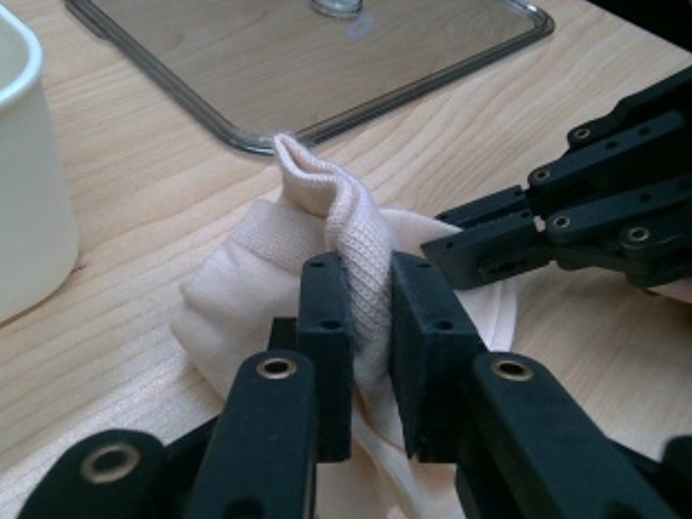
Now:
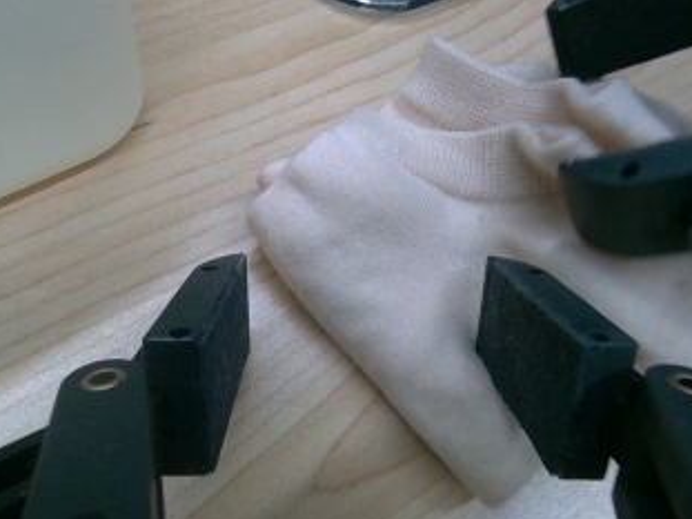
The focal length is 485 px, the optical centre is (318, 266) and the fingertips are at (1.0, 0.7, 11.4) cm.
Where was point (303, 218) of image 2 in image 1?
[205, 333]
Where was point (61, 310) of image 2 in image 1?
[14, 437]
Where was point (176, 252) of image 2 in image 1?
[112, 376]
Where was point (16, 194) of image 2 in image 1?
out of view
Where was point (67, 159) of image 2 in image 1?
[16, 307]
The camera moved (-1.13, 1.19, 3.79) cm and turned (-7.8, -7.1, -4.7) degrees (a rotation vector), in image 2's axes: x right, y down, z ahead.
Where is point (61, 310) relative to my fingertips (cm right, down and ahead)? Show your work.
In image 1: (14, 437)
Lens distortion: small
Corrected for the turn = (14, 437) rotated by (7.8, 7.1, 4.7) degrees = (91, 337)
Parallax in x = 91 - 61 = 30 px
Pixels from centre = 91 - 318 = -227 px
Depth = (focal length × move right - pixels from centre × move ahead) / parallax = (485 × (-1.13) - (-227) × 3.79) / 30 = (-548.05 - (-860.33)) / 30 = 312.28 / 30 = 10.4 cm
Right of the camera = (x - centre x) × depth / focal length = (61 - 318) × 10.4 / 485 = -5.5 cm
Down from the camera = (y - centre y) × depth / focal length = (310 - 266) × 10.4 / 485 = 0.9 cm
From the fingertips = (right, down, depth) - fingertips = (-5.5, 0.9, 10.4) - (1.0, 0.7, 11.4) = (-6.5, 0.2, -1.0) cm
Between the fingers? no
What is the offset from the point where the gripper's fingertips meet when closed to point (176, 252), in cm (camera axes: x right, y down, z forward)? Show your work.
In image 1: (112, 376)
Lens distortion: small
Corrected for the turn = (112, 376) rotated by (7.8, 7.1, 4.7) degrees = (178, 291)
Parallax in y = 291 - 252 = 39 px
Pixels from centre = 291 - 266 = 25 px
Depth = (focal length × move down - pixels from centre × move ahead) / parallax = (485 × 1.19 - 25 × 3.79) / 39 = (577.15 - 94.75) / 39 = 482.4 / 39 = 12.4 cm
Right of the camera = (x - centre x) × depth / focal length = (176 - 318) × 12.4 / 485 = -3.6 cm
Down from the camera = (y - centre y) × depth / focal length = (252 - 266) × 12.4 / 485 = -0.4 cm
From the fingertips = (right, down, depth) - fingertips = (-3.6, -0.4, 12.4) - (1.0, 0.7, 11.4) = (-4.6, -1.1, 1.0) cm
Between the fingers? maybe
